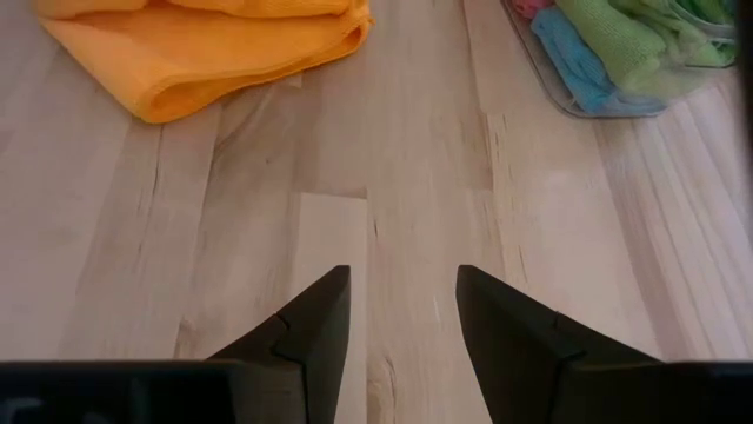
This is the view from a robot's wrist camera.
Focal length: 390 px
Hit the towel at <600, 99> sideways toward the nearest side edge of the frame. Which way is that, right or left?

right

If you swept your gaze across the photo from one side edge to the other, which edge, right or left, should you start from to reach the towel at <600, 99> as late as possible?

left

